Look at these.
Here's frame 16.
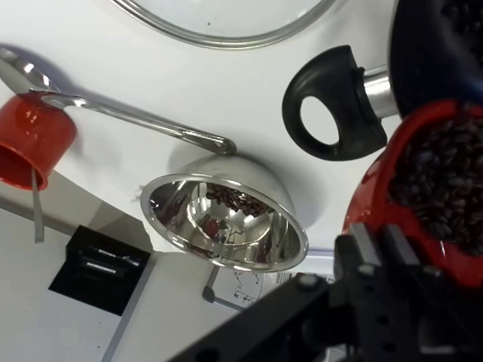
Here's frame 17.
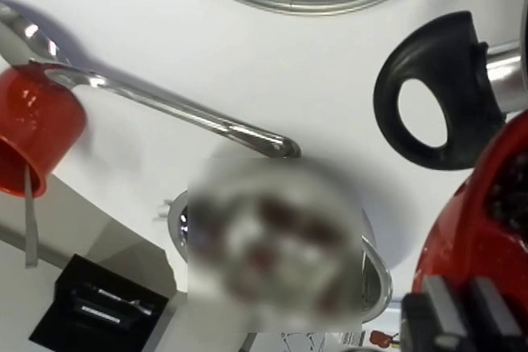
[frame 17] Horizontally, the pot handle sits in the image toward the right.
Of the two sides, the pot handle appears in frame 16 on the right.
